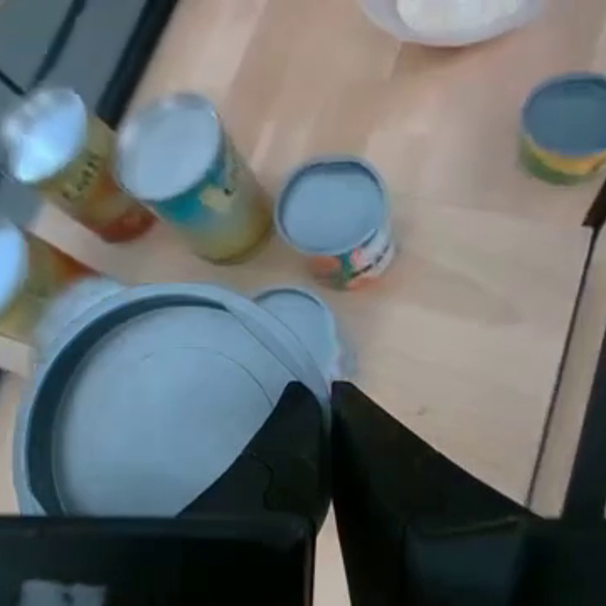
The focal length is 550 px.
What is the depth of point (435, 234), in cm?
34.7
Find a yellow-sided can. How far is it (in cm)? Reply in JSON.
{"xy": [2, 271], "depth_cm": 31.3}
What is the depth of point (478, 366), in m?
0.318
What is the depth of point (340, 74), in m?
0.462
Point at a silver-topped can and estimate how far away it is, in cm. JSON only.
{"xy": [332, 211], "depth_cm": 31.3}
